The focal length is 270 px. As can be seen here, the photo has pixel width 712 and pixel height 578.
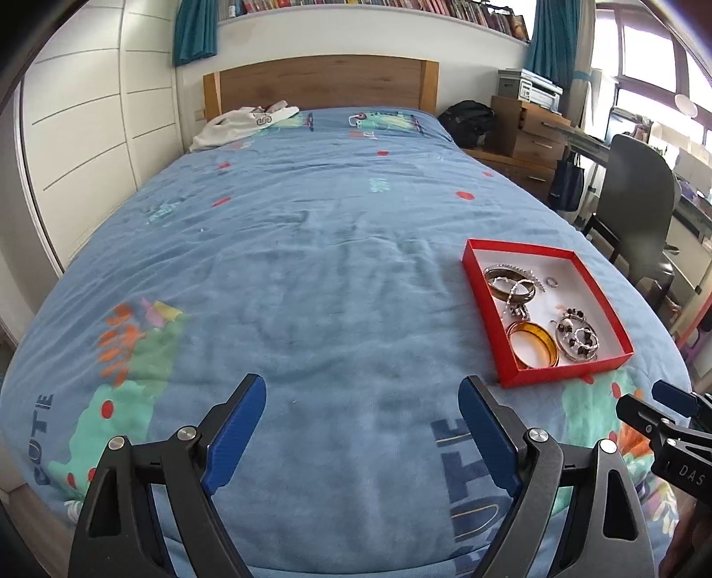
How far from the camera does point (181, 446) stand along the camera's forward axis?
60mm

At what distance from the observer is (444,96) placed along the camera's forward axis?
1425 millimetres

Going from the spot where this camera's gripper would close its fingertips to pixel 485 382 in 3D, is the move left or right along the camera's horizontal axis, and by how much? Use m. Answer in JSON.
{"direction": "right", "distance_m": 0.119}

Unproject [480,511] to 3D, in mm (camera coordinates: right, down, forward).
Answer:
(95, 167, 156)

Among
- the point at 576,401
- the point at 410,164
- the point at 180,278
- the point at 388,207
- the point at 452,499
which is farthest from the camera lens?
the point at 410,164

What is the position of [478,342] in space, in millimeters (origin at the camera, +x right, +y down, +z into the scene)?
(122, 42, 267)

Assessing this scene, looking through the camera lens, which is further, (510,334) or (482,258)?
(482,258)

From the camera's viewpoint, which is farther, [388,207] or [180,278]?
[388,207]

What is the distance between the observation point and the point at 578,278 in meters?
0.33

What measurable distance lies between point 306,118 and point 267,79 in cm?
54.8

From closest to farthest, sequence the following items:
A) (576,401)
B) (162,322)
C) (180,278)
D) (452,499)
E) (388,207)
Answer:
(452,499) → (576,401) → (162,322) → (180,278) → (388,207)

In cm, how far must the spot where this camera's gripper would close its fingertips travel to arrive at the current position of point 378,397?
10.9

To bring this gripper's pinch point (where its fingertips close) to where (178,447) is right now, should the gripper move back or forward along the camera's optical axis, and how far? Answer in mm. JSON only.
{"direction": "back", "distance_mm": 71}

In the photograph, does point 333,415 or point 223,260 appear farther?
point 223,260

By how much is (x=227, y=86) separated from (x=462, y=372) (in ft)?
6.67

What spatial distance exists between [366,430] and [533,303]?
268mm

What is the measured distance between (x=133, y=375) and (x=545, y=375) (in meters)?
0.44

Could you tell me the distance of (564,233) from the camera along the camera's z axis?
1.524ft

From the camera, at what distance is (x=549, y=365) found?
24.7 cm

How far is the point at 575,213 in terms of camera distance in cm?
145.4

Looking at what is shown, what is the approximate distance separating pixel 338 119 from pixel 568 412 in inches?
58.54

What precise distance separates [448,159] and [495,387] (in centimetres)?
86.1

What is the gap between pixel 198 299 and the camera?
1.001 feet

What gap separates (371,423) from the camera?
0.692 feet

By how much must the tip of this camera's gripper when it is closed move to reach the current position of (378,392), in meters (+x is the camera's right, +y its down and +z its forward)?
(0.015, 0.044, 0.101)

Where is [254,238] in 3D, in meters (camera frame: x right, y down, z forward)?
(-0.166, -0.098, 0.394)

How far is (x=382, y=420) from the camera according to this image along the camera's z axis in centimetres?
21.3
